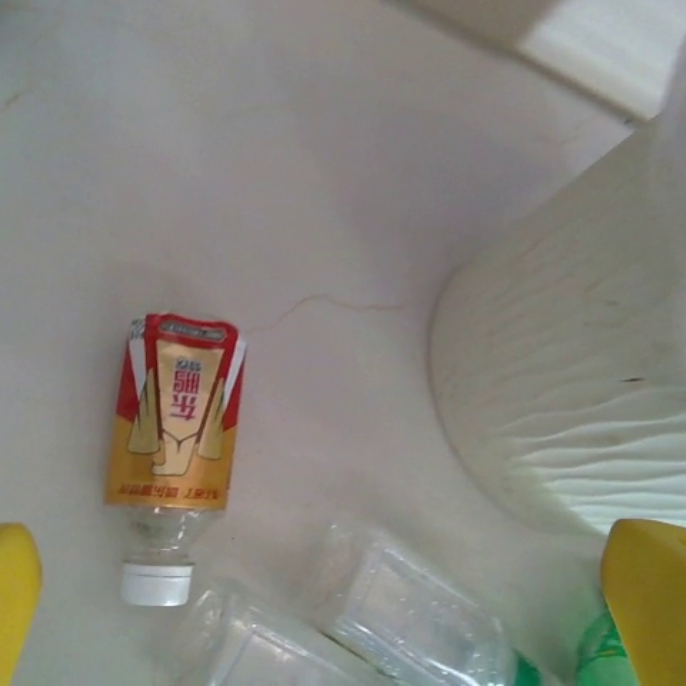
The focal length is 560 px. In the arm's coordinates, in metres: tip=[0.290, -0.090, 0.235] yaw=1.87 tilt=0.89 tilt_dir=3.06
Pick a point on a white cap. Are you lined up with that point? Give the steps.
White cap: at (147, 585)
Going straight down, the gripper lands at: (147, 550)
Error right in the picture ≈ 0.001 m
Error up in the picture ≈ -0.015 m
Picture right, in the arm's axes = (cos(yaw), sin(yaw)) = (cos(1.87), sin(1.87)) = (-0.295, 0.956)
Picture up, in the arm's axes = (-sin(yaw), cos(yaw)) = (-0.956, -0.295)
Move = error right × picture right + error up × picture up = 0.001 × (-0.295, 0.956) + (-0.015) × (-0.956, -0.295) = (0.014, 0.005) m
Target = tip + move = (0.290, -0.090) + (0.014, 0.005) = (0.304, -0.085) m
Length of the move = √(0.014² + 0.005²) = 0.015 m
Lined up (within 0.02 m)? 0.015 < 0.02, so yes
